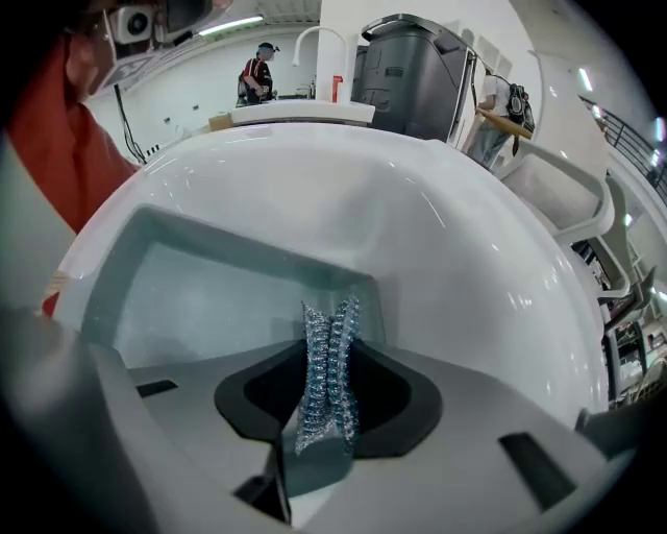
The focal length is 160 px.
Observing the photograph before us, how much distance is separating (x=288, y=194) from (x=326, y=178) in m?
0.039

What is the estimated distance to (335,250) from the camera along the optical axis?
162 mm

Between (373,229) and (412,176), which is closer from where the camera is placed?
(412,176)

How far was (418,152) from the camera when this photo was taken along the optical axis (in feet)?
0.475

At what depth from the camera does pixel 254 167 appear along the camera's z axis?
12.3 centimetres

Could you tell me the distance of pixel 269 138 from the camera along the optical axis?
134 millimetres

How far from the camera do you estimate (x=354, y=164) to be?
0.130 metres

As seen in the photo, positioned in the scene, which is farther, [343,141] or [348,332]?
[343,141]

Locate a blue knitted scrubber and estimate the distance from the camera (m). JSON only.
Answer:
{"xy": [325, 374], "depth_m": 0.084}

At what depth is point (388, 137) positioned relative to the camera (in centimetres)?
16.6

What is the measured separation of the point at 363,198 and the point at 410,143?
0.121m

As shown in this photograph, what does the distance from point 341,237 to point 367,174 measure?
0.214 feet

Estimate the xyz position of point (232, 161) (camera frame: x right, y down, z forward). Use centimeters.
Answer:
(-9.5, -9.8, 11.8)

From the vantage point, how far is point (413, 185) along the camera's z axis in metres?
0.118

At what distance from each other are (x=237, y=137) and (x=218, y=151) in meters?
0.036

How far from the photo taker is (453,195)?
0.330ft

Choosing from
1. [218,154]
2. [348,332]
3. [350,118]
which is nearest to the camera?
[348,332]

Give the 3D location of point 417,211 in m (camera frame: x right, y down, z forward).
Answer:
(0.070, -0.045, 0.118)
